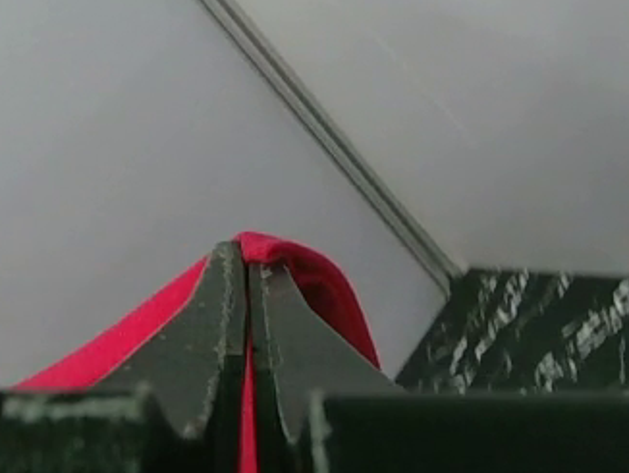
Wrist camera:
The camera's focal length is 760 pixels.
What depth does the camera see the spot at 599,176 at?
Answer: It's roughly 32.2 in from the lens.
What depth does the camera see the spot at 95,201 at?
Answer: It's roughly 35.6 in from the lens.
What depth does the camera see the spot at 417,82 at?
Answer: It's roughly 34.2 in from the lens.
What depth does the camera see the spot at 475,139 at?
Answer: It's roughly 35.0 in from the lens.
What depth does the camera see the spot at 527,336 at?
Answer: It's roughly 38.1 in from the lens.
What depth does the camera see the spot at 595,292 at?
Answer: It's roughly 37.3 in from the lens.
